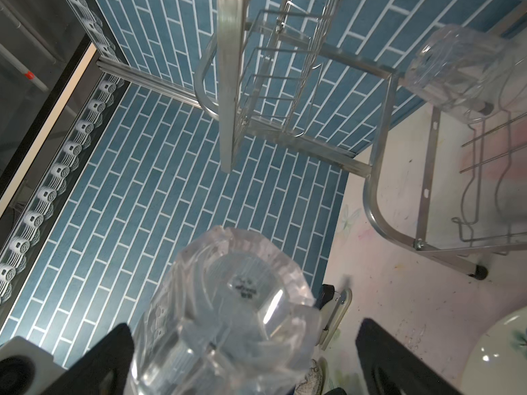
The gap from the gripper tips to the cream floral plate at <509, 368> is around 30.4 cm.
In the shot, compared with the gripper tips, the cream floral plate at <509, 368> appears lower.
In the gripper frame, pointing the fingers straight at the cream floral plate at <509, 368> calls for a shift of 26.0 cm to the right and 14.4 cm down.
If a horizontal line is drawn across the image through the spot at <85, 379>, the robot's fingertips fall above it.
